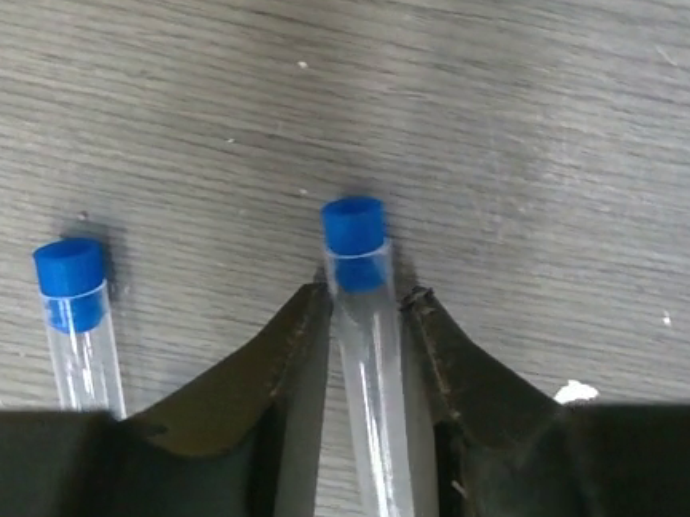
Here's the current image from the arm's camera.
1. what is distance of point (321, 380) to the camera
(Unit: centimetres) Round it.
10 centimetres
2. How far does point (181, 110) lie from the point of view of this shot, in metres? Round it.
0.14 metres
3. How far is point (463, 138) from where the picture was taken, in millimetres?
140 millimetres
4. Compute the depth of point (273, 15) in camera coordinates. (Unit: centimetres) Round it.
13 centimetres
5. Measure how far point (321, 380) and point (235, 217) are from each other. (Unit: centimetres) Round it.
5 centimetres
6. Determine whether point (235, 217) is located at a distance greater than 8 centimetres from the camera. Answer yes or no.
yes
